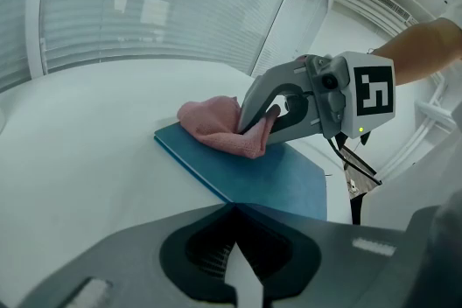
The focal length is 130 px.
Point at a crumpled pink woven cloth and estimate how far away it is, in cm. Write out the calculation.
Pixel: (213, 121)
Endpoints: (177, 111), (268, 135)
Apparent span = sqrt((268 - 177)**2 + (135 - 111)**2) = 94 px
True span ~ 11.0 cm
Depth = focal length * true span / apparent span = 130 * 11.0 / 94 = 15.2 cm
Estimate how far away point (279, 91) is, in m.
0.14
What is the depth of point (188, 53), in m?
0.45
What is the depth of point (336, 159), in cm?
28.3
